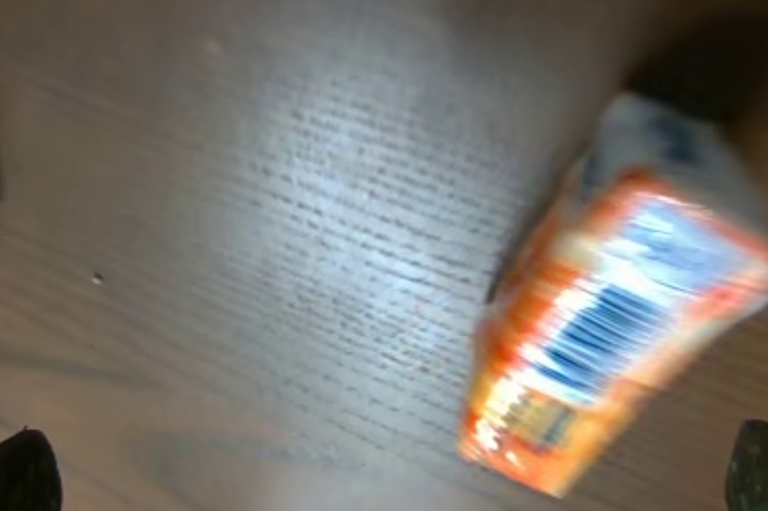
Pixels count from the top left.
The axial distance from the jaws to the package at x=652, y=259 is 0.025m.
The left-right offset of the package at x=652, y=259 with respect to the end effector is 0.044m to the right.
In the gripper's frame, the package at x=652, y=259 sits relative to its pointing line, up or down, at 0.024m up.
